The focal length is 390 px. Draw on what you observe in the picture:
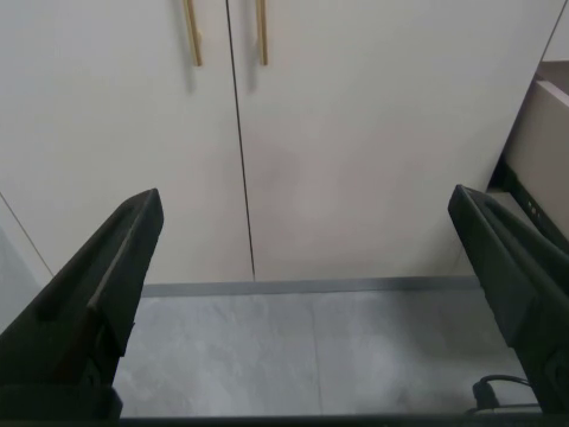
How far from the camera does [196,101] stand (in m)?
0.516

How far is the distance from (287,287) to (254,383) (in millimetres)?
218

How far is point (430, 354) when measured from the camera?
0.759m

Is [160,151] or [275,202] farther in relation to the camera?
[275,202]

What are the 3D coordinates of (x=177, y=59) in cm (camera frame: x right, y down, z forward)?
(-13.4, -19.1, 47.8)

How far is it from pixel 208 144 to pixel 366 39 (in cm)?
25.5

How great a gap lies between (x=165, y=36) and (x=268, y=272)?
45.4 centimetres

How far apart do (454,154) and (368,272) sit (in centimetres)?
28.7

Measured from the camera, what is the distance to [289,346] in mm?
768

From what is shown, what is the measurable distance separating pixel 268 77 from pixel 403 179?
0.274 meters

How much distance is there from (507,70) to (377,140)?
0.625ft

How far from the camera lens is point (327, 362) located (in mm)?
746

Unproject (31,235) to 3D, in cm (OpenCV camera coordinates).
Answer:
(-42.9, 3.7, 63.9)

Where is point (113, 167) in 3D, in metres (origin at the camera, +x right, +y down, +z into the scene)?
(-0.257, -0.068, 0.571)

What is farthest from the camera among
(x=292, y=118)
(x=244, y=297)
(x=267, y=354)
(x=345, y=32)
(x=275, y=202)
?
(x=244, y=297)

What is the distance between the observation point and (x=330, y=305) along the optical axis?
841 millimetres

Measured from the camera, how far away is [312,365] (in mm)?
740

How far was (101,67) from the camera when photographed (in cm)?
47.6

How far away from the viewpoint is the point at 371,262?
753 mm

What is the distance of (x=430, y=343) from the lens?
775 mm

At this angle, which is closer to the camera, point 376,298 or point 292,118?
point 292,118

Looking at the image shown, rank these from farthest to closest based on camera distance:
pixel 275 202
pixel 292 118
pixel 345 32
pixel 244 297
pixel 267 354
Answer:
pixel 244 297, pixel 267 354, pixel 275 202, pixel 292 118, pixel 345 32

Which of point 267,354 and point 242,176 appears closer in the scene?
point 242,176
